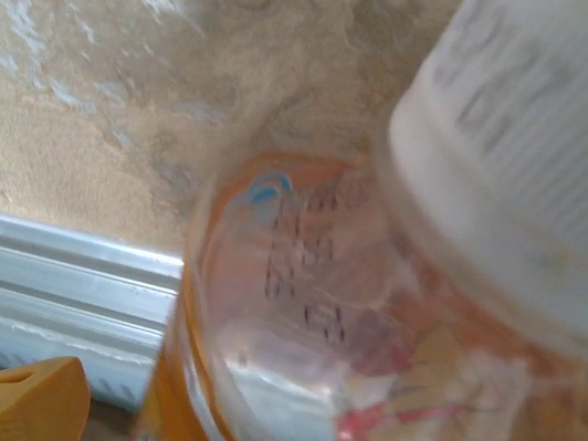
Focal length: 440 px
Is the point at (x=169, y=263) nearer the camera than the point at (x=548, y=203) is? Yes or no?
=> No
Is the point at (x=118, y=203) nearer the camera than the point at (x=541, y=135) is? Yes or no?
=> No
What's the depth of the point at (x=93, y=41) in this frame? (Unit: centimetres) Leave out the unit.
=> 7.2
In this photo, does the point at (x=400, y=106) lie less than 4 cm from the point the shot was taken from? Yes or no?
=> No
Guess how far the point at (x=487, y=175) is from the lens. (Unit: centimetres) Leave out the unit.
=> 6.6
